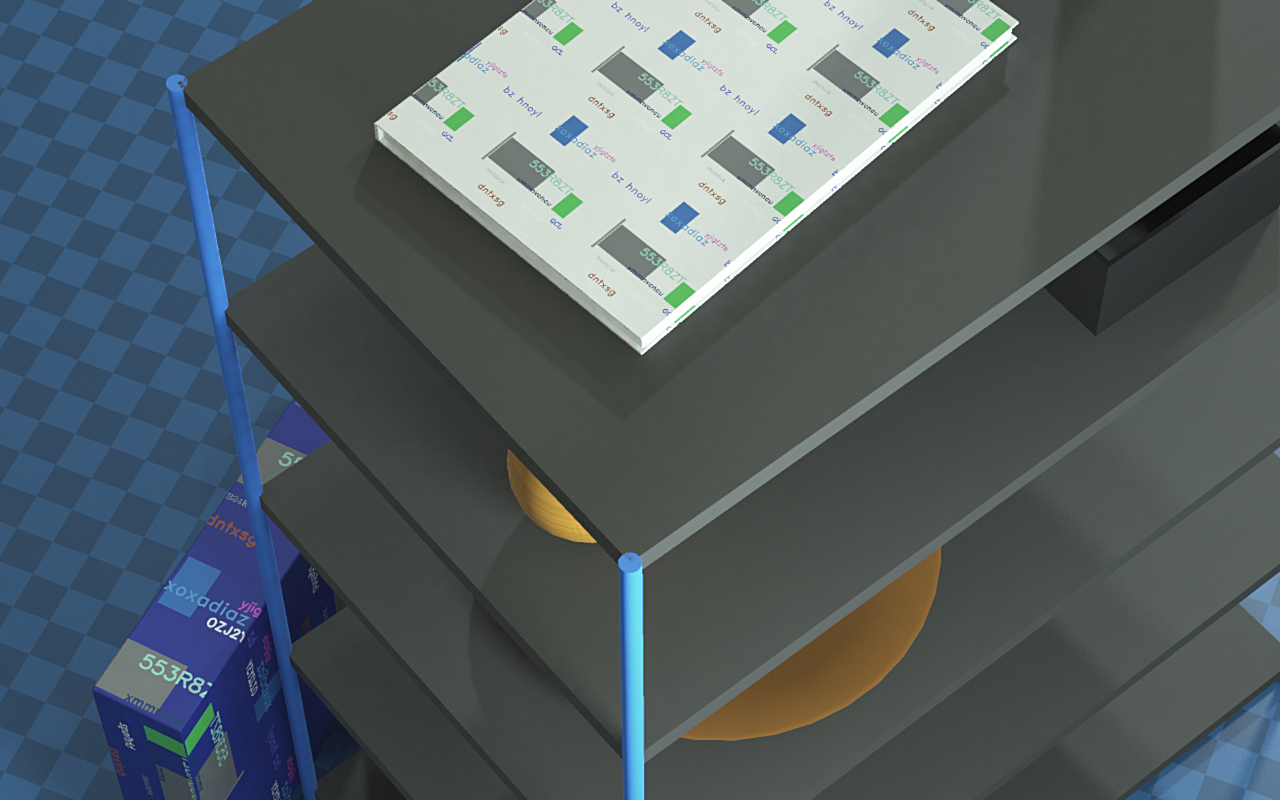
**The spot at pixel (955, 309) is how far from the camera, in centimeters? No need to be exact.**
It's 129 cm away.

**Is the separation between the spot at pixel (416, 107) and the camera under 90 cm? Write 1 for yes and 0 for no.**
0

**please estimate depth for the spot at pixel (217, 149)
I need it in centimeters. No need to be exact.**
It's about 213 cm away.

